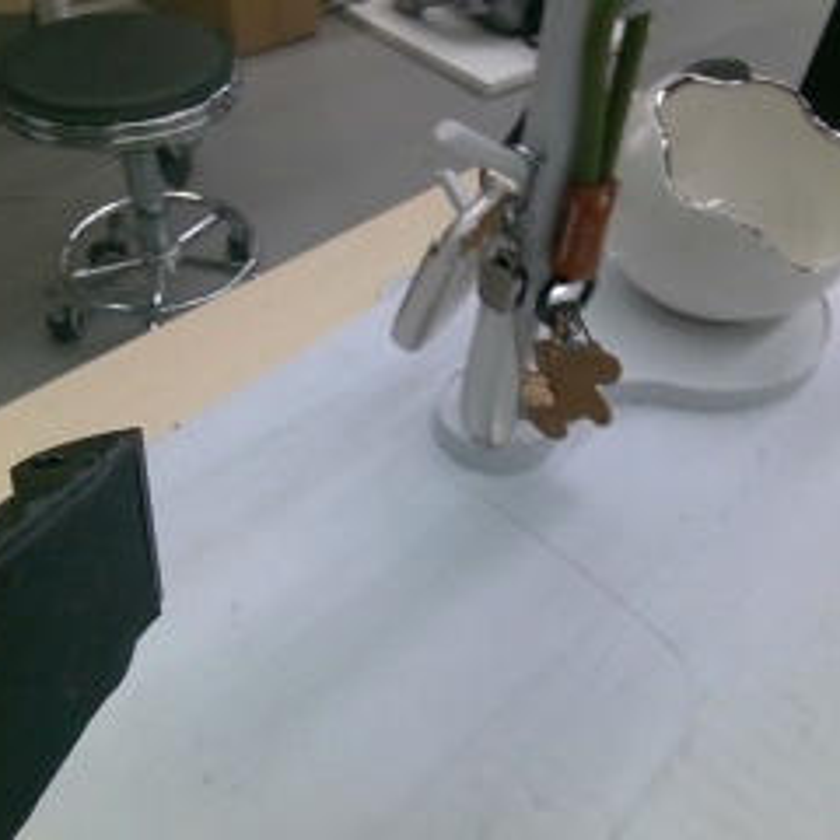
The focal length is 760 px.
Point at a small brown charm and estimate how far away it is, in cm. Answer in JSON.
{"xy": [579, 365], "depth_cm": 29.7}
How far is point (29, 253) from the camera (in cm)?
141.6
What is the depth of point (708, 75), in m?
0.357
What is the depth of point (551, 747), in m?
0.261
